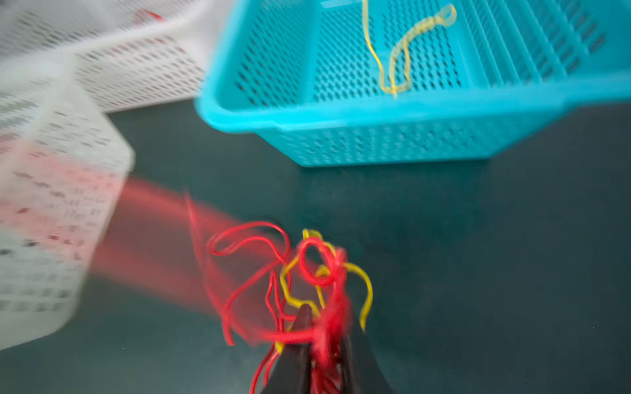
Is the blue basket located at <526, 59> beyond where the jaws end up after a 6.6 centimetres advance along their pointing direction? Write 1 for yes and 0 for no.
1
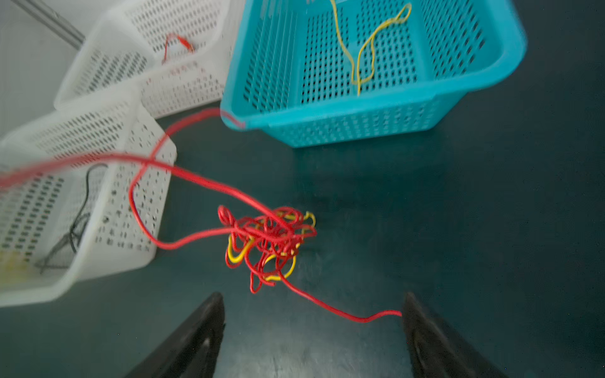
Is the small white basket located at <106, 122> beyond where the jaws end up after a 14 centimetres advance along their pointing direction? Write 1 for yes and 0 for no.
1
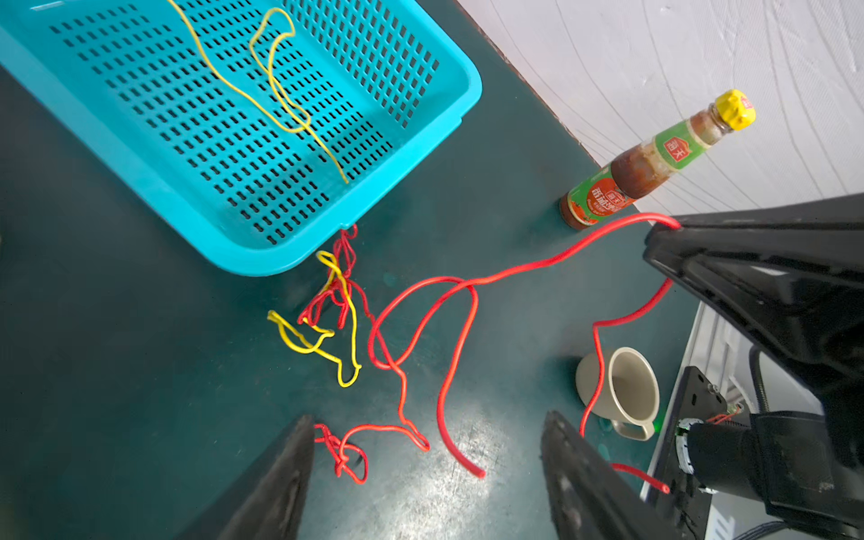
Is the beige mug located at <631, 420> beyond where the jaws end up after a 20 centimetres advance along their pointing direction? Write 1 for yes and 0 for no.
0
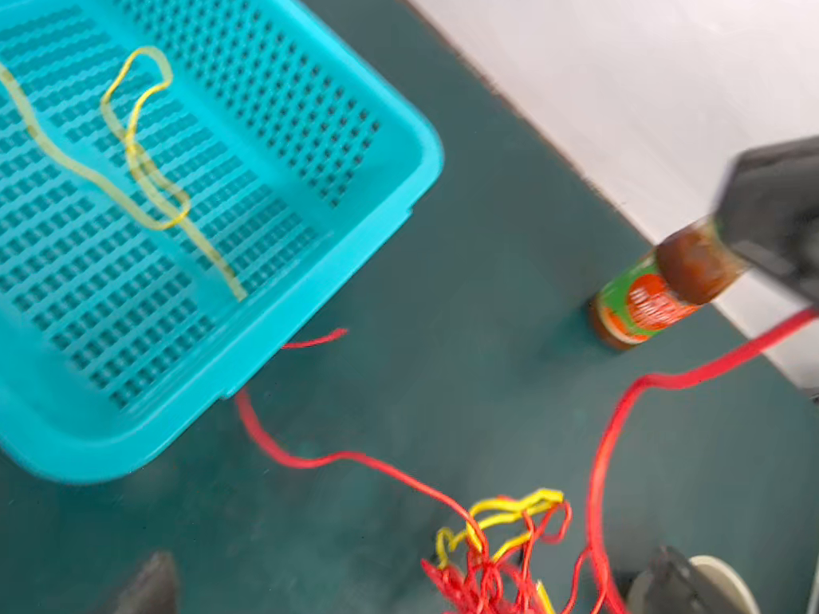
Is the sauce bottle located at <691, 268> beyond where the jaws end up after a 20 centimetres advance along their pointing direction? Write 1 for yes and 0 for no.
1
